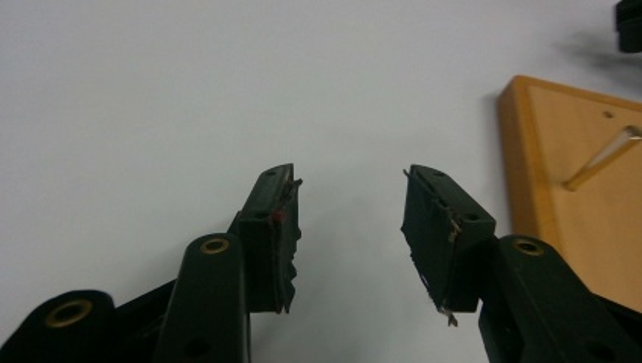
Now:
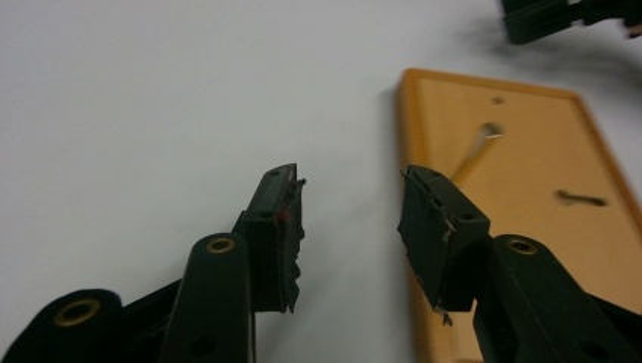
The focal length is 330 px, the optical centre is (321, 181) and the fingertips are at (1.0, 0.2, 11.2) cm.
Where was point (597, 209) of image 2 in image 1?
out of view
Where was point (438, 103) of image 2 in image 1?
[549, 110]
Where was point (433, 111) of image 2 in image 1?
[545, 116]
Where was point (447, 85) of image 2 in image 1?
[557, 94]
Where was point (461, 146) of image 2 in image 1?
[575, 152]
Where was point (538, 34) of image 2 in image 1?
out of view
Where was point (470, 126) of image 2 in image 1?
[582, 135]
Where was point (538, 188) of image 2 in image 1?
out of view
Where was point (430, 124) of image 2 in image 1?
[543, 129]
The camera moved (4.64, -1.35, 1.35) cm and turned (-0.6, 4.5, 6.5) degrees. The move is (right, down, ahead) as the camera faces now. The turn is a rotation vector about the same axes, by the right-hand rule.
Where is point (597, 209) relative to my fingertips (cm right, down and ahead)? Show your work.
Same point in image 1: out of view, so can't triangulate
Estimated depth ~ 16.3 cm
Right of the camera ~ 13.8 cm
Down from the camera ~ 1.4 cm
From the fingertips = (right, down, depth) - fingertips = (13.8, 1.4, 16.3) - (1.0, 0.2, 11.2) = (12.8, 1.2, 5.1) cm
Would closing now pinch that exact spot? no
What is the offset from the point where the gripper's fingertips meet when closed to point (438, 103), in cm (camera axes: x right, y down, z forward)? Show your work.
Same point in image 1: (549, 110)
Lens distortion: small
Corrected for the turn = (549, 110) rotated by (0.6, -4.5, -6.5) degrees = (504, 87)
Parallax in x = 504 - 438 = 66 px
Pixels from centre = 504 - 321 = 183 px
Depth = (focal length * move right - pixels from centre * move ahead) / parallax = (330 * 4.64 - 183 * 1.35) / 66 = (1531.2 - 247.05) / 66 = 1284.15 / 66 = 19.5 cm
Right of the camera = (x - centre x) * depth / focal length = (438 - 321) * 19.5 / 330 = 6.9 cm
Down from the camera = (y - centre y) * depth / focal length = (103 - 181) * 19.5 / 330 = -4.6 cm
From the fingertips = (right, down, depth) - fingertips = (6.9, -4.6, 19.5) - (1.0, 0.2, 11.2) = (5.9, -4.8, 8.3) cm
Would closing now pinch that exact spot? no
